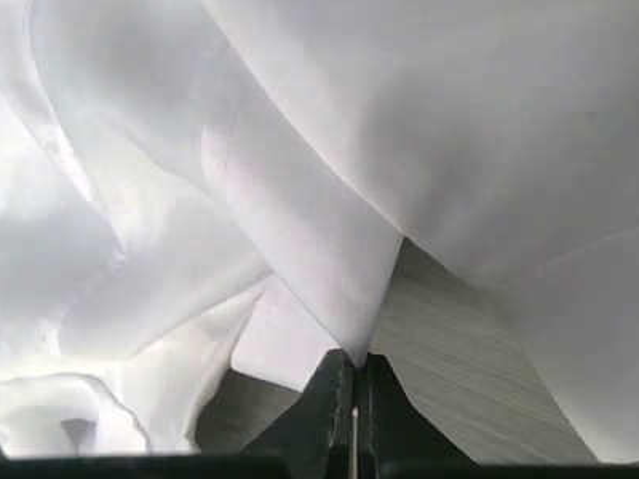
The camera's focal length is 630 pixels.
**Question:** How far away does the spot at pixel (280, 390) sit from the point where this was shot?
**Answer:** 25.4cm

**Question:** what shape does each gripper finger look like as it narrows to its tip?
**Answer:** roughly triangular

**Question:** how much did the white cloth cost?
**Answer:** can't tell from the photo

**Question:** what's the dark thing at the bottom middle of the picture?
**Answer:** the gripper's fingers

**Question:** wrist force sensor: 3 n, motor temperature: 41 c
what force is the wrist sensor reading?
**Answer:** the wrist force sensor reads 3 n.

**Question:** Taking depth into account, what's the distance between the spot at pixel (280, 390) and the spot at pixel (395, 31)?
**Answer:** 15.5cm

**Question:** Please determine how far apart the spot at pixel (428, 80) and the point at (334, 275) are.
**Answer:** 5.2cm

